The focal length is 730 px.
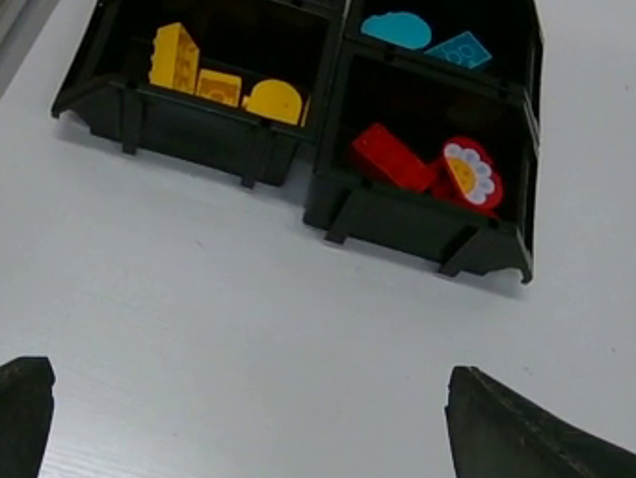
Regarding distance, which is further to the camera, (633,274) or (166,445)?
(633,274)

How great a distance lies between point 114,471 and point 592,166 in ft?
1.528

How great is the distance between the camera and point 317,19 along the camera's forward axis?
0.540 metres

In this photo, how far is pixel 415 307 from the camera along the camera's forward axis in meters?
0.537

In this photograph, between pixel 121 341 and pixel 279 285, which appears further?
pixel 279 285

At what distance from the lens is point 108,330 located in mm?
472

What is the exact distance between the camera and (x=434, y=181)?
0.576 metres

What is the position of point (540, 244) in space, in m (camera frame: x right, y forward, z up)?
(0.176, 0.593, -0.005)

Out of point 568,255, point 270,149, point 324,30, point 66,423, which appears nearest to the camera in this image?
point 66,423

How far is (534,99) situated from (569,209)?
0.094 meters

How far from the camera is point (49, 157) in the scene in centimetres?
52.0

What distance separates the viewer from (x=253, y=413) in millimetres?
470

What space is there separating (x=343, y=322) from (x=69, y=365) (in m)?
0.188

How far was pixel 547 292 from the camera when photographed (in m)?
0.572

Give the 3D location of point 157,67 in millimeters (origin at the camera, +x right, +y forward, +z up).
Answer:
(-119, 541, 125)

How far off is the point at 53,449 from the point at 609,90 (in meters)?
0.568

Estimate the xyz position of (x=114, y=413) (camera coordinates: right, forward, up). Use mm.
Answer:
(-129, 448, -110)

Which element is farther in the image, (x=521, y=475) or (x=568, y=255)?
(x=568, y=255)

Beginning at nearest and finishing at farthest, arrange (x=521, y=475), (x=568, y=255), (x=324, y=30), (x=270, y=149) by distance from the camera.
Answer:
(x=521, y=475), (x=270, y=149), (x=324, y=30), (x=568, y=255)

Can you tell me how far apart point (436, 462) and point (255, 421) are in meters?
0.125

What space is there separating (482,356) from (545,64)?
0.303 m

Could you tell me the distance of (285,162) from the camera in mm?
516

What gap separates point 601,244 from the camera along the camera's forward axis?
608mm
